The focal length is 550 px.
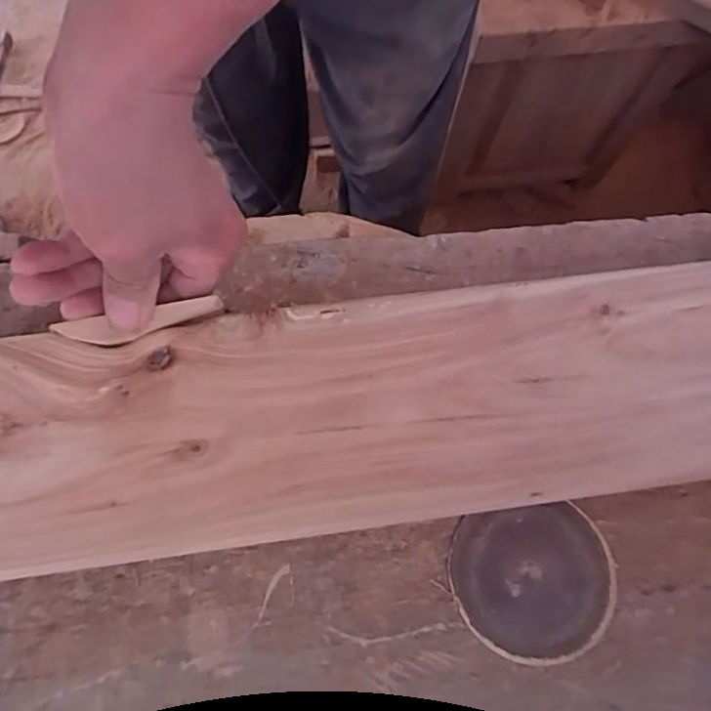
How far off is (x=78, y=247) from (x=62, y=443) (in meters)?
0.097

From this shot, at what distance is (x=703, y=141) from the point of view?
134.2 centimetres

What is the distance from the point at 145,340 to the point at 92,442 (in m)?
0.057

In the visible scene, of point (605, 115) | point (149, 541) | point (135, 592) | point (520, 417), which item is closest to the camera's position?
point (149, 541)

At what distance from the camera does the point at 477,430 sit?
0.286m

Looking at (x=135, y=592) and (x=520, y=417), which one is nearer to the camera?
(x=520, y=417)

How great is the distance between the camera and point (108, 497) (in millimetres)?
264

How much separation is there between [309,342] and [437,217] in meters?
0.926

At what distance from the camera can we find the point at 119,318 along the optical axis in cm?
27.4

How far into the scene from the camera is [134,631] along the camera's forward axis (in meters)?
0.309

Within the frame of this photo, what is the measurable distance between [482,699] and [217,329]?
0.816ft

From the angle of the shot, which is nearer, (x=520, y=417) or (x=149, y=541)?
(x=149, y=541)

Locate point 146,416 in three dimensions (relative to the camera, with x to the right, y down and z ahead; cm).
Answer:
(-10.4, 3.0, 27.6)

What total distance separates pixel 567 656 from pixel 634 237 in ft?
0.941

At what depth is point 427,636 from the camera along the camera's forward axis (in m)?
0.314

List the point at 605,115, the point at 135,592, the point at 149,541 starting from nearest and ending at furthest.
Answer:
the point at 149,541, the point at 135,592, the point at 605,115

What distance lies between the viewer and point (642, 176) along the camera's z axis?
4.757 feet

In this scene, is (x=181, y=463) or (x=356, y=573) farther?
(x=356, y=573)

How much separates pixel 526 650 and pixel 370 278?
0.800ft

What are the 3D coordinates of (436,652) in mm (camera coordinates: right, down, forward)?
(45, 168, 312)

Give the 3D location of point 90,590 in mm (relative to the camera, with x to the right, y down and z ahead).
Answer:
(-149, 132, 312)

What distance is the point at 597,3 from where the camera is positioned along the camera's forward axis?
2.377 ft

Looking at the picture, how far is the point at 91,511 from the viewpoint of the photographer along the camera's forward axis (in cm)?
26.1
